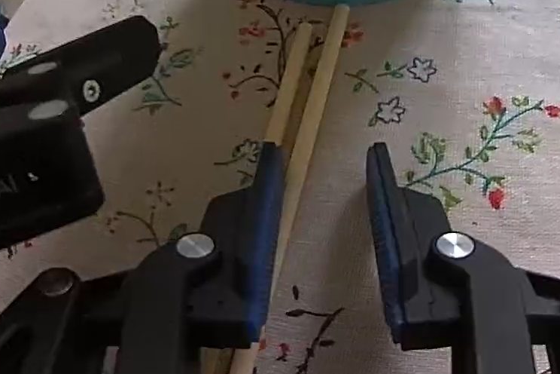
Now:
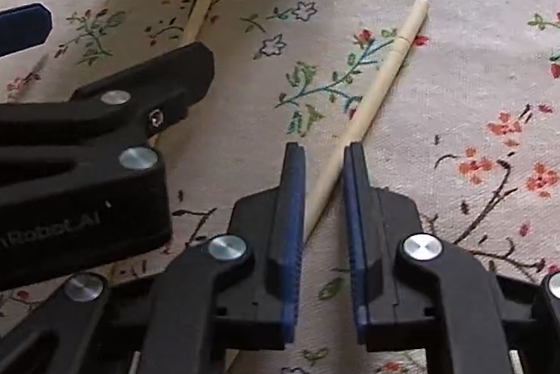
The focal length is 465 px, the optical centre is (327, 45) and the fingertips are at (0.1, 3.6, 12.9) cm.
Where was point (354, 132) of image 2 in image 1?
[496, 219]
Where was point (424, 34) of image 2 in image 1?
[556, 104]
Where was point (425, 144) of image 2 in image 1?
out of view
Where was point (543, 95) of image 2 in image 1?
out of view
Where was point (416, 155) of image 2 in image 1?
out of view
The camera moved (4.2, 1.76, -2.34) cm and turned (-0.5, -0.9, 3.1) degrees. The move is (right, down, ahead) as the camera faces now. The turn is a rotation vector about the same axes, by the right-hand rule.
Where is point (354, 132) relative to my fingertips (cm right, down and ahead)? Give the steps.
In image 1: (496, 219)
Lens distortion: too large to triangulate
Depth by eye: about 13.5 cm
Right of the camera = (x - centre x) * depth / focal length = (354 - 327) * 13.5 / 465 = 0.8 cm
Down from the camera = (y - centre y) * depth / focal length = (132 - 45) * 13.5 / 465 = 2.5 cm
Offset = (right, down, depth) - fingertips = (0.8, 2.5, 13.5) - (0.1, 3.6, 12.9) = (0.7, -1.1, 0.6) cm
Would the fingertips close on that exact spot? maybe
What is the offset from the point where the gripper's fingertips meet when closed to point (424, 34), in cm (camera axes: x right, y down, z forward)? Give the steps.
In image 1: (556, 104)
Lens distortion: too large to triangulate
Depth by eye: about 15.4 cm
Right of the camera = (x - centre x) * depth / focal length = (424 - 327) * 15.4 / 465 = 3.2 cm
Down from the camera = (y - centre y) * depth / focal length = (34 - 45) * 15.4 / 465 = -0.4 cm
Offset = (right, down, depth) - fingertips = (3.2, -0.4, 15.4) - (0.1, 3.6, 12.9) = (3.1, -4.0, 2.5) cm
Would the fingertips close on that exact spot? no
